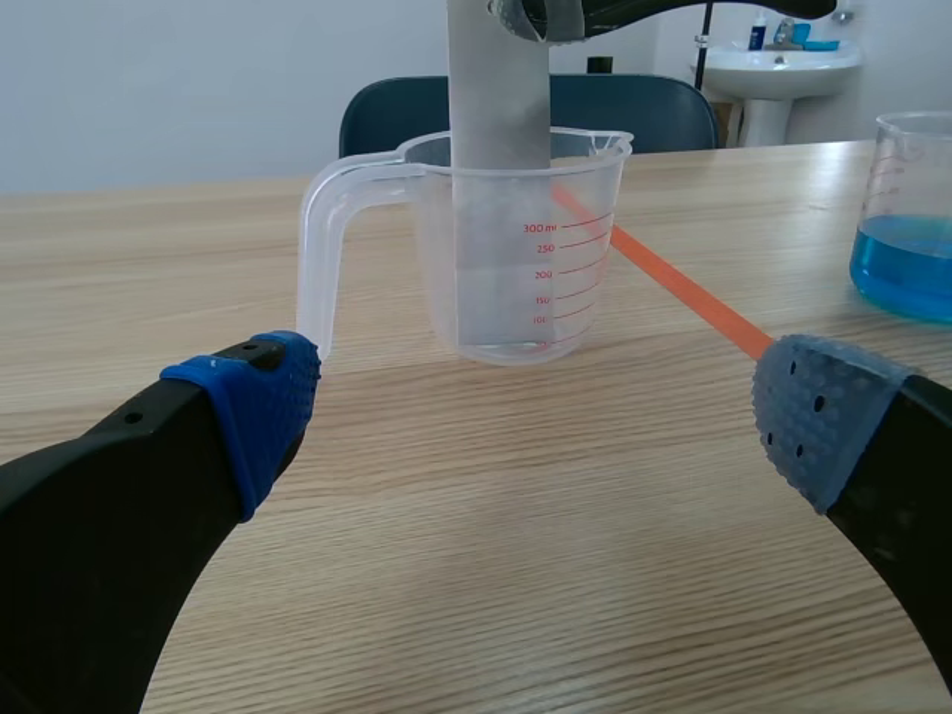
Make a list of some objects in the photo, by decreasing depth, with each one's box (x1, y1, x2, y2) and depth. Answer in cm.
- metal faucet: [765, 16, 803, 51], 166.5 cm
- blue bottle: [748, 10, 768, 51], 165.6 cm
- white sink: [705, 43, 861, 146], 164.9 cm
- dark blue chair: [339, 74, 718, 158], 71.2 cm
- orange stick: [553, 187, 774, 360], 28.5 cm
- clear plastic measuring cup: [851, 112, 952, 321], 28.3 cm
- clear plastic measuring cup: [298, 129, 632, 364], 22.6 cm

